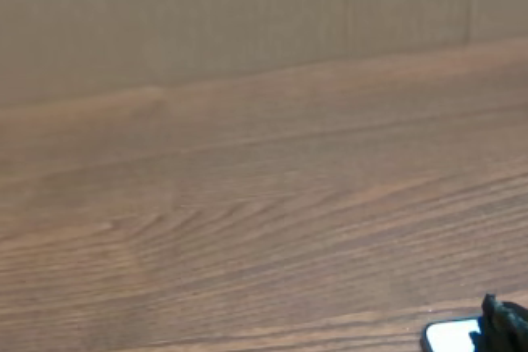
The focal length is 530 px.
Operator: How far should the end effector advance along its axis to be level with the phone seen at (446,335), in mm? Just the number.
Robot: 131
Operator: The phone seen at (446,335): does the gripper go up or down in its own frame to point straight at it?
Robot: down
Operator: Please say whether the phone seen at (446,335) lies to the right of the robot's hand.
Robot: Yes.
